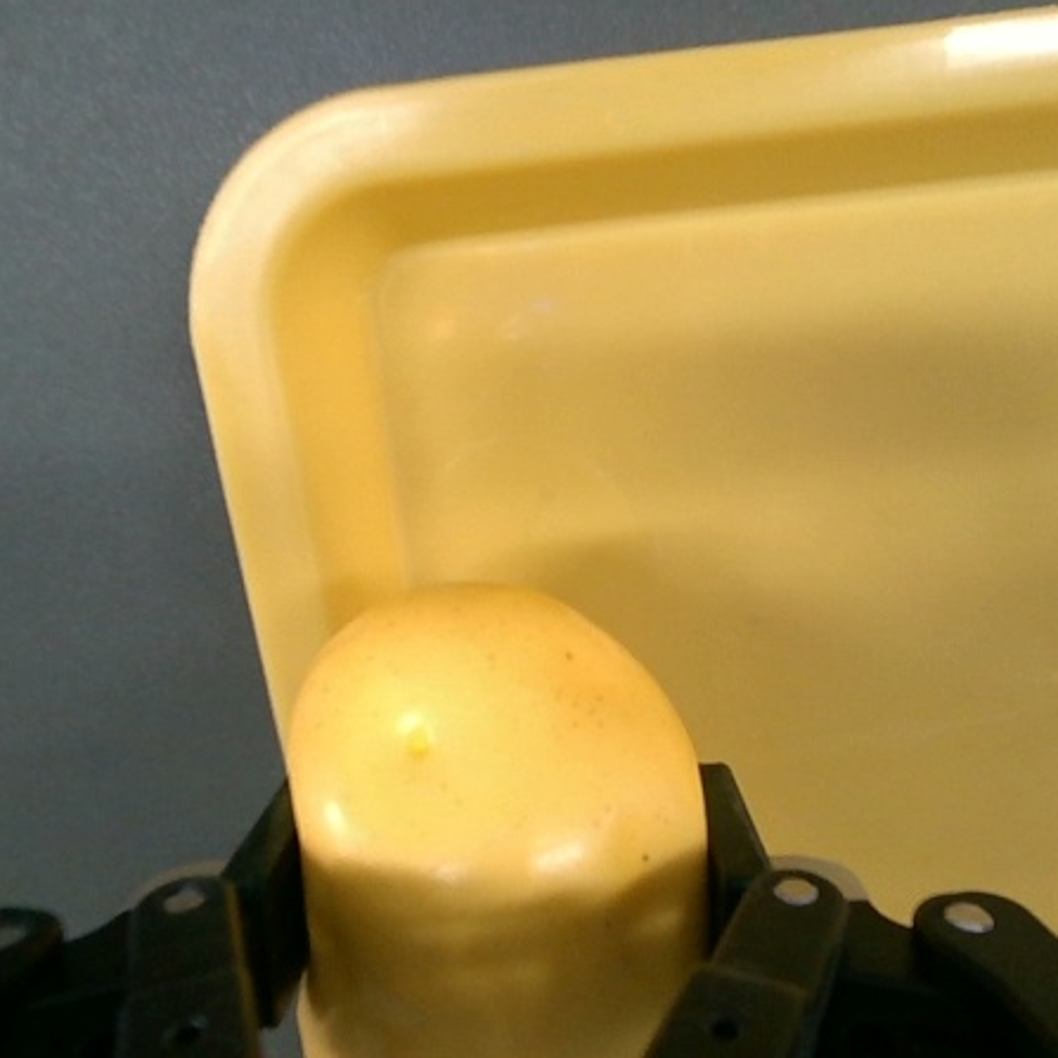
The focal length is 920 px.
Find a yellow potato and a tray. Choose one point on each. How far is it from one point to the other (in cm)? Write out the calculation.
Yellow potato: at (495, 768), depth ≈ 11.9 cm
Tray: at (879, 365), depth ≈ 18.4 cm
Gap across the image ≈ 9.4 cm
Depth gap = 18.4 - 11.9 = 6.5 cm
Distance = √(gap across the image² + depth gap²) = √(9.4² + 6.5²) = 11.4 cm
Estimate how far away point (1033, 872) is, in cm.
21.5
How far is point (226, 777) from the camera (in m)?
0.207
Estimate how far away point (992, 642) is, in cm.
20.0
